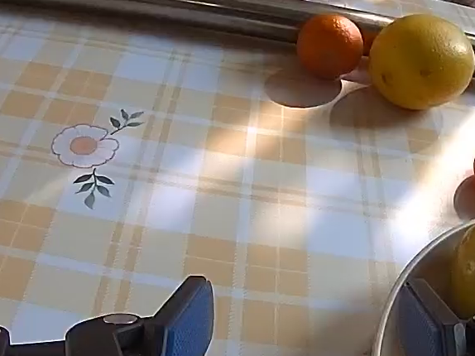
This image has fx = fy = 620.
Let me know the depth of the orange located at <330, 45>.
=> 34.3 cm.
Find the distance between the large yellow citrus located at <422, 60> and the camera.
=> 32.4 cm.
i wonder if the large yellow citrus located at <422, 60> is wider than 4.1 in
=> Nope.
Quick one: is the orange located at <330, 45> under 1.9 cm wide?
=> Nope.
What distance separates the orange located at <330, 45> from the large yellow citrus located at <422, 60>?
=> 5.3 cm.
